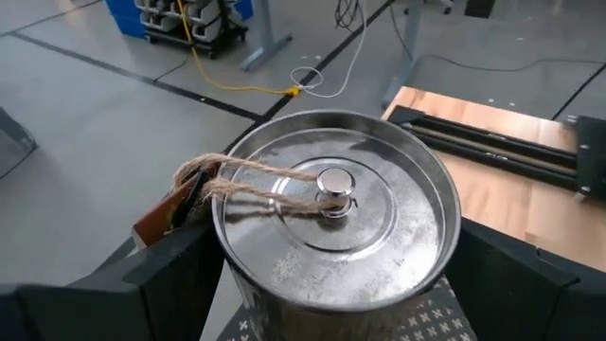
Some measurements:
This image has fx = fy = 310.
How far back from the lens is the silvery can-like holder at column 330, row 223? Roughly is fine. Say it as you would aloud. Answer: Ten centimetres.
